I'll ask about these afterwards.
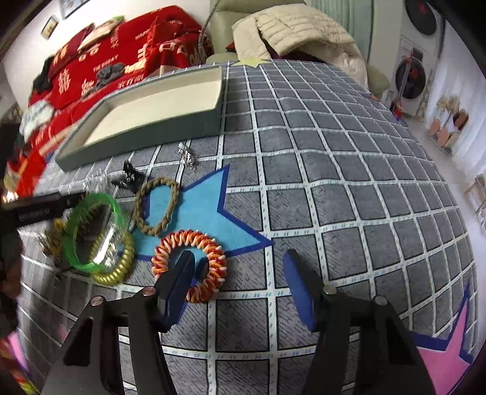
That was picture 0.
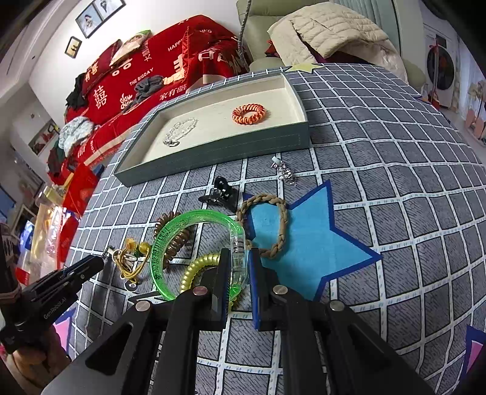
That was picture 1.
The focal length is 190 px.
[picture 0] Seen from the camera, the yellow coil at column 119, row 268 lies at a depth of 12.2 cm.
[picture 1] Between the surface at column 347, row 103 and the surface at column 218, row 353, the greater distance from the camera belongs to the surface at column 347, row 103.
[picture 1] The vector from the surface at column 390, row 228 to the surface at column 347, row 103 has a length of 21.7 cm.
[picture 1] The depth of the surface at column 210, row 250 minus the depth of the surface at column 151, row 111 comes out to -33.9 cm.
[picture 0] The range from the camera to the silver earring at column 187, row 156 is 18.7 cm.
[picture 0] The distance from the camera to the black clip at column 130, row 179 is 16.9 cm.
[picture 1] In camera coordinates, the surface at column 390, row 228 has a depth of 11.8 cm.
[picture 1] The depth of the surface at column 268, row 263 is 14.1 cm.
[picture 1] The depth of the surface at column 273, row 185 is 18.2 cm.
